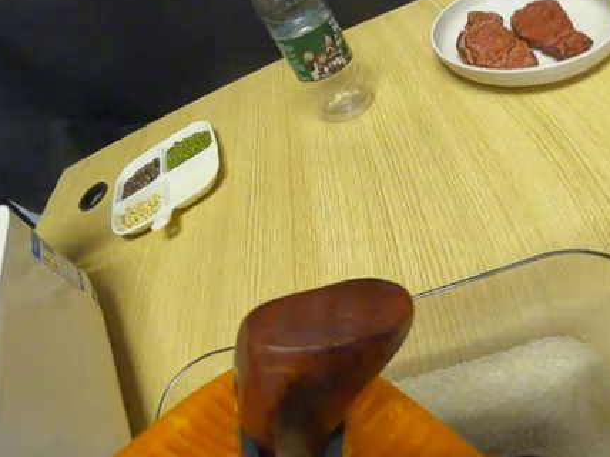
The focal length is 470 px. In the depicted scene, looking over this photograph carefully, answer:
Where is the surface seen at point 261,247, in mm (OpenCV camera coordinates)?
(-38, 19, 399)

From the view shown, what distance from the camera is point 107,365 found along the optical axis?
320 millimetres

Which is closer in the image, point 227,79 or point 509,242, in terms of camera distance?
point 509,242

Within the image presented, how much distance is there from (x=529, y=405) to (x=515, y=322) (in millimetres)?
69

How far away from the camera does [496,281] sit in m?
0.271

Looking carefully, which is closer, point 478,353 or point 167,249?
point 478,353

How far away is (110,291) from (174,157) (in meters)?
0.212

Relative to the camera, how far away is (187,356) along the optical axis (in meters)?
0.348

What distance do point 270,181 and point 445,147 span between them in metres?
0.180

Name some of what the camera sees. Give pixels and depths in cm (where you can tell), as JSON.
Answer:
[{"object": "dark wooden spoon", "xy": [312, 349], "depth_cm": 7.9}, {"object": "small divided dish", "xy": [166, 175], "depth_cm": 53.8}, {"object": "water bottle", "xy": [305, 29]}, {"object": "wooden table", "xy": [512, 164], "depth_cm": 32.4}]

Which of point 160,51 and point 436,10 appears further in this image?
point 160,51

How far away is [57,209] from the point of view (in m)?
0.686

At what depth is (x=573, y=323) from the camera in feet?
0.737

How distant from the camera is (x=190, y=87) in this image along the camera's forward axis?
2.482 ft

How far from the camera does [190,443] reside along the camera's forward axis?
0.095 m

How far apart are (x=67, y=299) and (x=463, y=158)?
1.133 ft

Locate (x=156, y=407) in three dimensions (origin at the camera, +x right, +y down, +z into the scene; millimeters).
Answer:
(-113, 165, 322)

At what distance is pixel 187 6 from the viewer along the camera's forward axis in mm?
619
